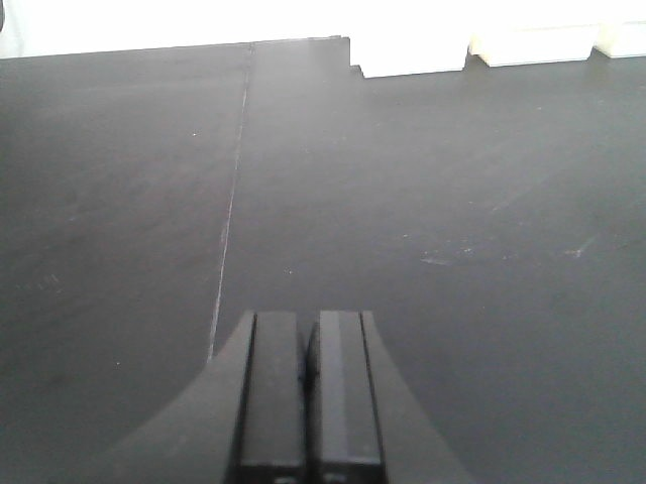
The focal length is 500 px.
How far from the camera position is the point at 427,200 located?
39.8cm

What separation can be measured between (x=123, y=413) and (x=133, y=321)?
0.215ft

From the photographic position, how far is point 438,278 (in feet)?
1.07

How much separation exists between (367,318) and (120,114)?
0.54 metres

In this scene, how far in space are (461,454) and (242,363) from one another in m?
0.18

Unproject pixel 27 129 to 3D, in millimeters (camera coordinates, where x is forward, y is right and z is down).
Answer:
(548, -309, -99)

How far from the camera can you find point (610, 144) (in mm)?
456

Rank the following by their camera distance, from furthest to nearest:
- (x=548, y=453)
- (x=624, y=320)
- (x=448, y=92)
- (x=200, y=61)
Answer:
(x=200, y=61) > (x=448, y=92) > (x=624, y=320) > (x=548, y=453)

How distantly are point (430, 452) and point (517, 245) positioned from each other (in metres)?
0.30

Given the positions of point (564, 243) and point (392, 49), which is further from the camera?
point (392, 49)

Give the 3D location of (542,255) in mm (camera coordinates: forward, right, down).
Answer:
(338, 156, 24)

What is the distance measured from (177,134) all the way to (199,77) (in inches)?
6.64

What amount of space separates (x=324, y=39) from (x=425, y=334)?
1.911ft

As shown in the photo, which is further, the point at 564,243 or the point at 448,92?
the point at 448,92

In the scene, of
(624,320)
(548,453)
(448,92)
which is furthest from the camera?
(448,92)

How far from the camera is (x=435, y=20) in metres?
0.57

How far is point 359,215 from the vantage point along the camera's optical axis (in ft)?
1.27

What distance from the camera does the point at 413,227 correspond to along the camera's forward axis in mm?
371

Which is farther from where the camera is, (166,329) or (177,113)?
(177,113)

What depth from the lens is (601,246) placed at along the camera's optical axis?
0.34 metres

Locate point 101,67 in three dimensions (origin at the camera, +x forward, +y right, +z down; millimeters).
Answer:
(701, -293, -214)

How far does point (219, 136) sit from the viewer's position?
517 millimetres

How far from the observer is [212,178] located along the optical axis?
0.45 meters
